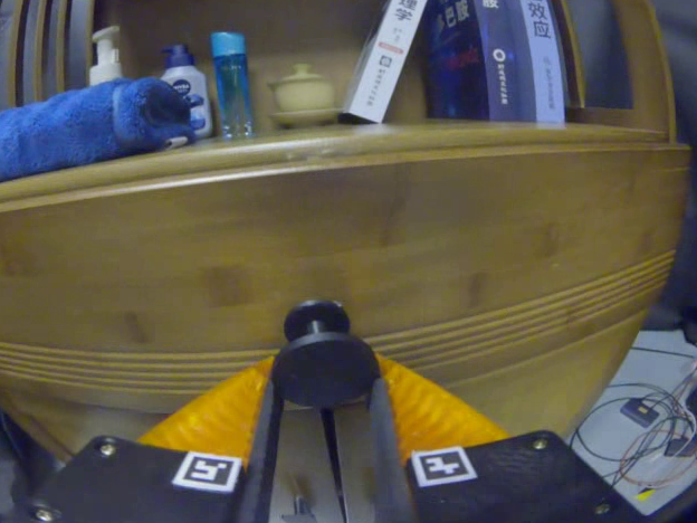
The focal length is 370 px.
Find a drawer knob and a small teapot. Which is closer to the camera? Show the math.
Drawer knob: pixel (323, 360), depth ≈ 11.7 cm
Small teapot: pixel (303, 92), depth ≈ 36.6 cm
Compare the depths: 11.7 < 36.6
Closer: drawer knob
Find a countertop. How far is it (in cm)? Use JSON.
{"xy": [450, 136], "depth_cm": 14.4}
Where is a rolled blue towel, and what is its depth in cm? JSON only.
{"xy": [70, 126], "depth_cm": 17.5}
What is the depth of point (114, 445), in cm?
6.3
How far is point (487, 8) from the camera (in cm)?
25.8
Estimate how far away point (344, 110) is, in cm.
36.5
